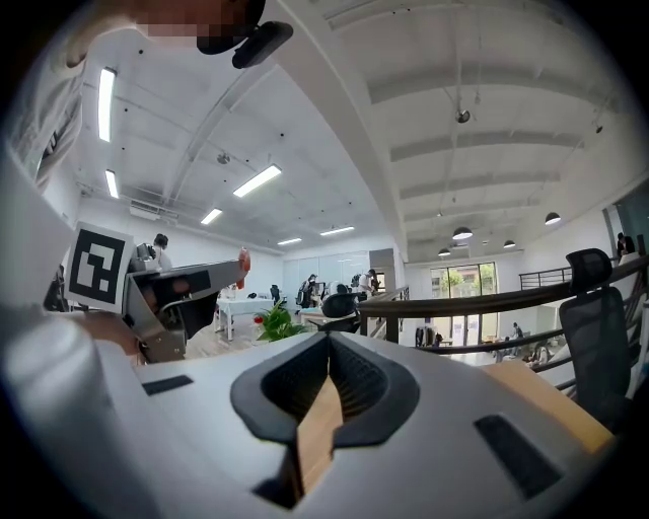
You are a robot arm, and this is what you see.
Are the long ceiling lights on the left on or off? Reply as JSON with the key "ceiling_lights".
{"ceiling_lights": "on"}
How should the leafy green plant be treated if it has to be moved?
Support it from its base and avoid crushing the leaves.
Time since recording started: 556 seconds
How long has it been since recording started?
It has been 556 seconds since recording started.
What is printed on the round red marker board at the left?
It's square and black and white, not round and red.
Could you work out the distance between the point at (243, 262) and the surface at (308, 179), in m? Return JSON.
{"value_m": 4.01}
